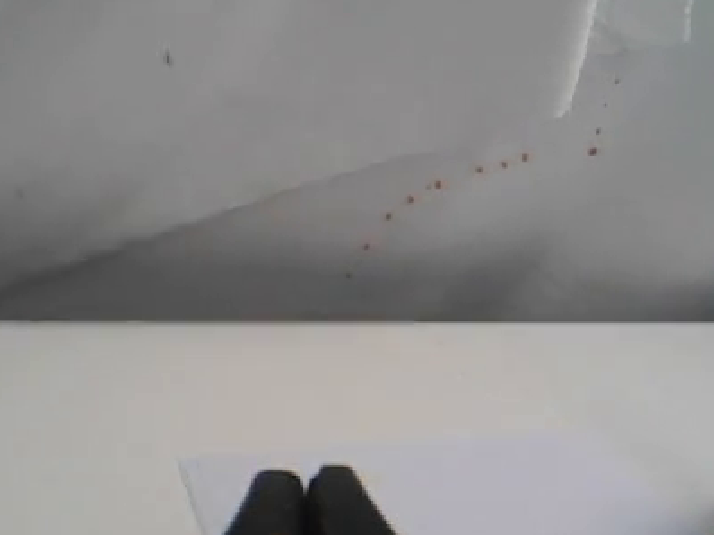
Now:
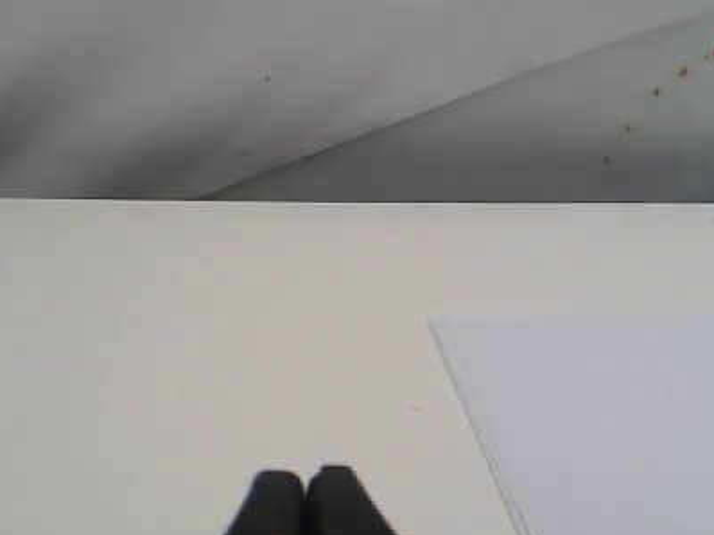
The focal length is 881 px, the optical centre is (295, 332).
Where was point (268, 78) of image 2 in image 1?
[19, 191]
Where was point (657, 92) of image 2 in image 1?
[389, 216]
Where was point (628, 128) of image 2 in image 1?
[366, 247]
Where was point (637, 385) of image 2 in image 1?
hidden
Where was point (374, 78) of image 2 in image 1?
[128, 194]
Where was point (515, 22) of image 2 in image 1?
[261, 151]
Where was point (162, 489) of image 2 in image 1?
out of view
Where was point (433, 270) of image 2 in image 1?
[179, 397]
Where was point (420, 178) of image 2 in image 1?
[177, 288]
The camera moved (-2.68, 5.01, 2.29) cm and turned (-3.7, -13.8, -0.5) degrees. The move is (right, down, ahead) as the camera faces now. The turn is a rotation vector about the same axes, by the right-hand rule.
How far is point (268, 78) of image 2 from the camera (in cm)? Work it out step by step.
In image 1: (19, 191)
Lens distortion: small
Without the rotation = (19, 191) rotated by (3.7, 13.8, 0.5) degrees = (239, 138)
Parallax in y = 138 - 78 = 60 px
Pixels from centre = 138 - 332 = -194 px
Depth = (focal length · move down - pixels from centre · move ahead) / parallax = (881 · 5.01 - (-194) · 2.29) / 60 = (4413.81 - (-444.26)) / 60 = 4858.07 / 60 = 81.0 cm
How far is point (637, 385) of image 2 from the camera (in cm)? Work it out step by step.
In image 1: hidden, so can't triangulate
Estimated depth ≈ 51.3 cm
